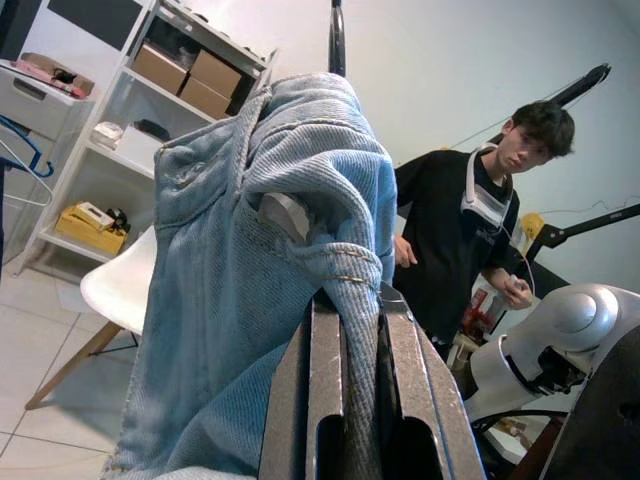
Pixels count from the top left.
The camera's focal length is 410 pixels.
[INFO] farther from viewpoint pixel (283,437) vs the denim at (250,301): the denim at (250,301)
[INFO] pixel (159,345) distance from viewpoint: 17.2 centimeters
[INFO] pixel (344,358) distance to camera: 7.3 centimeters
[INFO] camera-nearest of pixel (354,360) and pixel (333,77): pixel (354,360)
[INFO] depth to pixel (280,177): 11.0 centimeters
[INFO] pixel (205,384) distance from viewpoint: 14.6 centimeters
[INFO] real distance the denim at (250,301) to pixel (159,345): 7.7 centimeters
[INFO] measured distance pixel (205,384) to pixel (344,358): 9.2 centimeters
